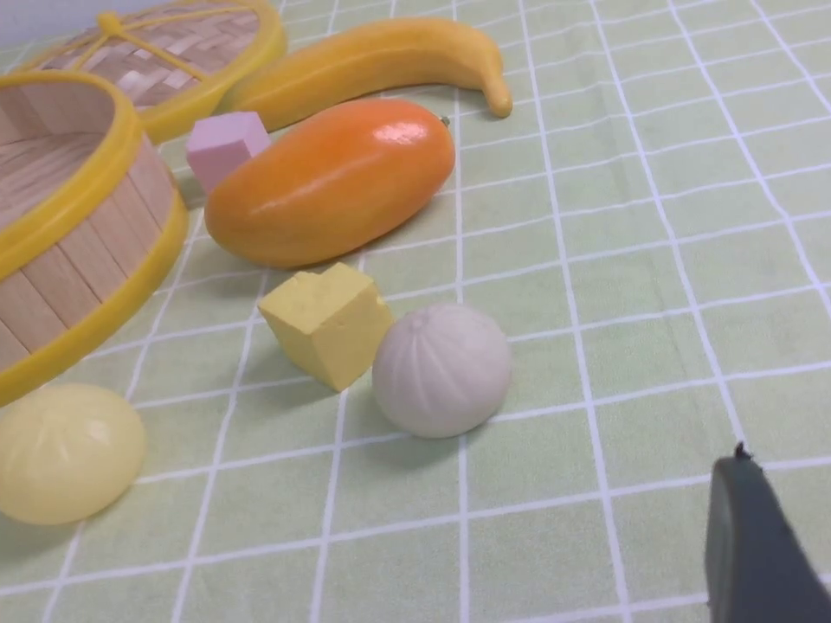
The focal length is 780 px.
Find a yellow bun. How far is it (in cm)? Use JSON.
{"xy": [62, 457], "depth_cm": 27.6}
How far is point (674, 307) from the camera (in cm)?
31.8
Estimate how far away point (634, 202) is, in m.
0.375
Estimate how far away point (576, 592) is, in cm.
24.0
